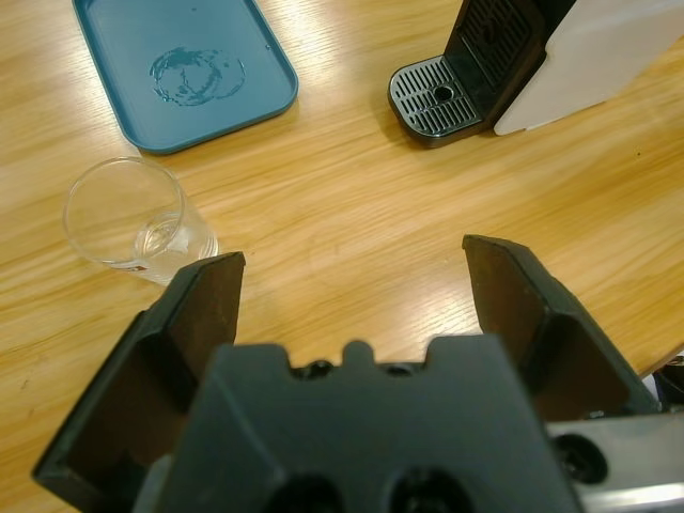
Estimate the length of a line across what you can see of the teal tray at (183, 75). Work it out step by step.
Real size ≈ 17.1 cm
Edge pixels: (103, 83), (267, 25)
Size in pixels = sqrt((267 - 103)^2 + (83 - 25)^2) = 174 px
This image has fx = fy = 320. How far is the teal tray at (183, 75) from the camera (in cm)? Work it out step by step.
Distance from the camera = focal length * real size / size in pixels = 320 * 17.1 / 174 = 31.4 cm
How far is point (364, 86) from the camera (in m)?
0.334
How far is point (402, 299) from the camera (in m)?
0.288
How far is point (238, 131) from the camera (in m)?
0.307
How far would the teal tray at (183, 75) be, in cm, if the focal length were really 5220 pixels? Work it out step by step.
Distance from the camera = focal length * real size / size in pixels = 5220 * 17.1 / 174 = 513.0 cm
